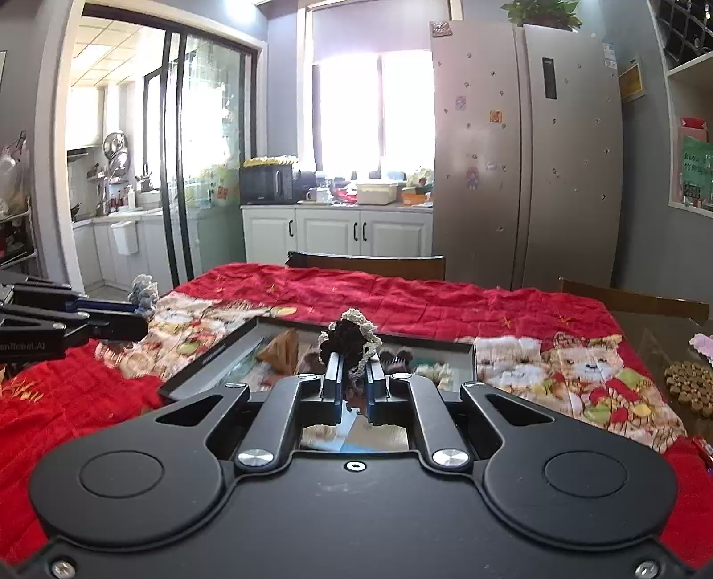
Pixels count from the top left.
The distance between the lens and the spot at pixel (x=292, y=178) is 2069 millimetres.
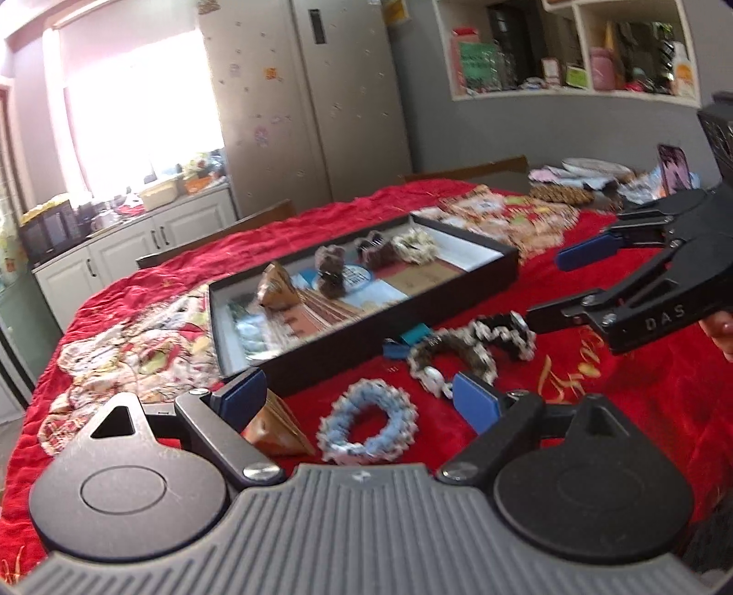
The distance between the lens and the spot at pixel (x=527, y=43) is 2092 millimetres.
